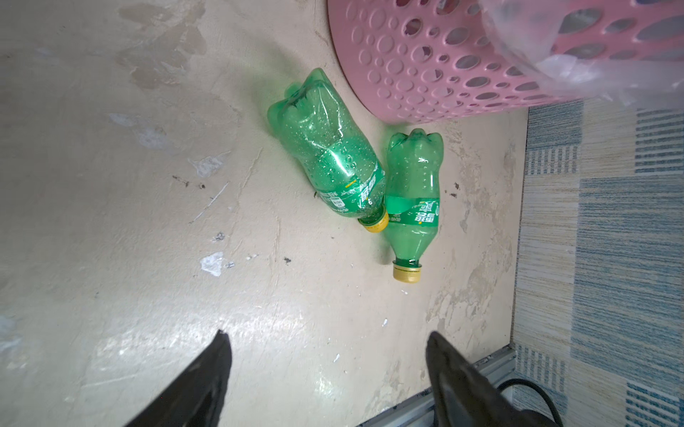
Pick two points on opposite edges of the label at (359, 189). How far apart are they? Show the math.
Actual size: about 5.3 cm
Edges: (328, 205), (381, 179)
Size in pixels = sqrt((381 - 328)^2 + (205 - 179)^2) = 59 px
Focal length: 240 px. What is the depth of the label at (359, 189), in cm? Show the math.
Distance = focal length * actual size / size in pixels = 240 * 5.3 / 59 = 21.6 cm
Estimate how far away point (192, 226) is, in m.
0.177
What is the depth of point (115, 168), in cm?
15.1
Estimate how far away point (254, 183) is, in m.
0.204
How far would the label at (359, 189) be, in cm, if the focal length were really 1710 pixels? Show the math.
Distance = focal length * actual size / size in pixels = 1710 * 5.3 / 59 = 153.6 cm
